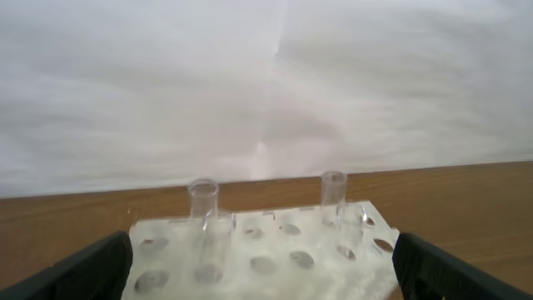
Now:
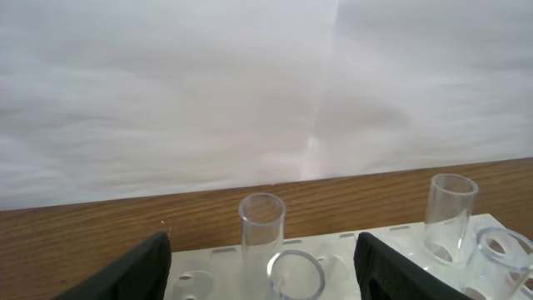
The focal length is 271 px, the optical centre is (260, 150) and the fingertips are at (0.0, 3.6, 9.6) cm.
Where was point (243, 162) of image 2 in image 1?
[201, 162]
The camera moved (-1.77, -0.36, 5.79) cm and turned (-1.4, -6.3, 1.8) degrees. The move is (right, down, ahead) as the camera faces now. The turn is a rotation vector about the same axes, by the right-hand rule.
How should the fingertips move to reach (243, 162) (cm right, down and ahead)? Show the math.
Same point in image 1: (201, 162)
Lens distortion: small
Corrected for the turn = (201, 162) rotated by (1.4, 6.3, -1.8) degrees = (232, 157)
Disparity in x = 232 - 243 = -11 px
Pixels from centre = 232 - 260 = -28 px
Depth = (focal length × move right - pixels from centre × move ahead) / disparity = (271 × (-1.77) - (-28) × 5.79) / (-11) = (-479.67 - (-162.12)) / (-11) = -317.55 / (-11) = 28.9 cm
Right of the camera = (x - centre x) × depth / focal length = (243 - 260) × 28.9 / 271 = -1.8 cm
Down from the camera = (y - centre y) × depth / focal length = (162 - 150) × 28.9 / 271 = 1.3 cm
From the fingertips = (right, down, depth) - fingertips = (-1.8, 1.3, 28.9) - (0.0, 3.6, 9.6) = (-1.8, -2.3, 19.3) cm
If I closed now, would that point be between the fingertips? no
